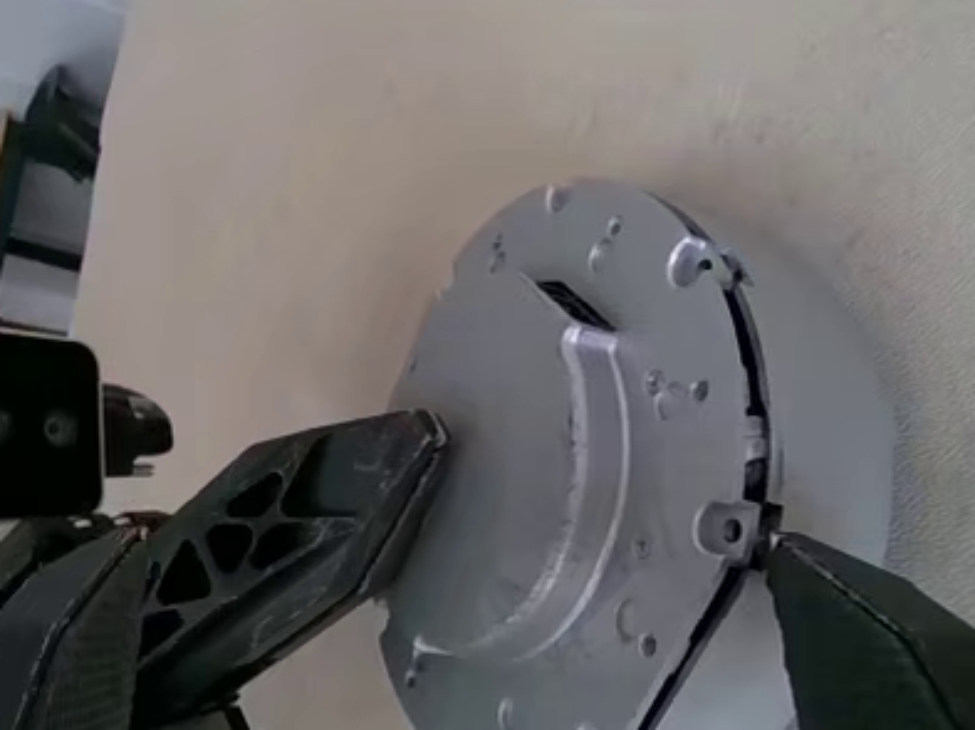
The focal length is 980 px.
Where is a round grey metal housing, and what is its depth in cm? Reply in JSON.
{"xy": [647, 384], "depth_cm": 12.7}
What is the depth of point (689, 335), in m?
0.122
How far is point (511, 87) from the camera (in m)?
0.225
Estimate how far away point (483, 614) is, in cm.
14.1
